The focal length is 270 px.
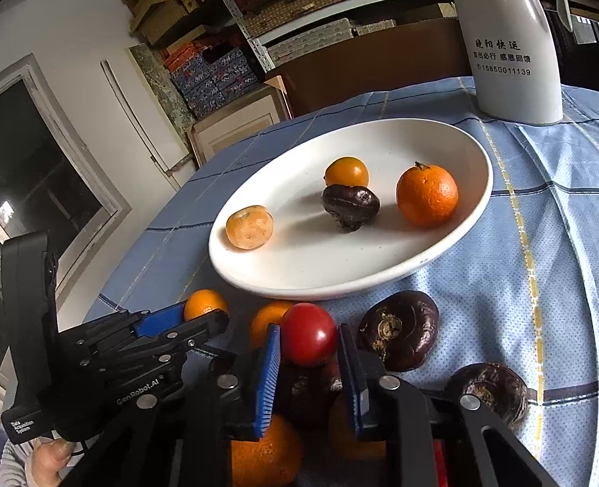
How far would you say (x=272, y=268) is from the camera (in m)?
0.217

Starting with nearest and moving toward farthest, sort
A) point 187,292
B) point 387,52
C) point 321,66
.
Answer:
point 187,292, point 387,52, point 321,66

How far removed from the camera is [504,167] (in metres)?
0.194

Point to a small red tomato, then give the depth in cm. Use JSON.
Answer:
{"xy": [308, 334], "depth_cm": 11.6}

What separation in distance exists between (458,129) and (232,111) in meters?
1.262

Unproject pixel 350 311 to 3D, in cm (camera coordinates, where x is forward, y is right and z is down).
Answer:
(16.6, 3.3, 4.3)

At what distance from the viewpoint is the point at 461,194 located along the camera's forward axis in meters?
0.173

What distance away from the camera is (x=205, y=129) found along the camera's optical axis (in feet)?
4.339

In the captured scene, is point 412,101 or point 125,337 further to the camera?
point 412,101

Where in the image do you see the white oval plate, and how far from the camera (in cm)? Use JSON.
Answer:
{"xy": [392, 254], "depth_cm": 17.3}

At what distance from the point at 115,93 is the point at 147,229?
1.147 metres

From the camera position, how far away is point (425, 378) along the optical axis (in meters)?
0.115

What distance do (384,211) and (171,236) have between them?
1.140 ft

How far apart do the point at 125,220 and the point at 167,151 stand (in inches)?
18.21

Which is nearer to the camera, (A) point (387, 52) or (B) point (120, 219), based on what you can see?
(A) point (387, 52)

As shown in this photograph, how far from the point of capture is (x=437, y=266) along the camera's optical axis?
6.32 inches

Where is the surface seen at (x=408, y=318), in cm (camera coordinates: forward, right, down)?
(12.3, 5.5, 3.7)

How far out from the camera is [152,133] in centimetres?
125.2

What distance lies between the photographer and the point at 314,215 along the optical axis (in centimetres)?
25.3
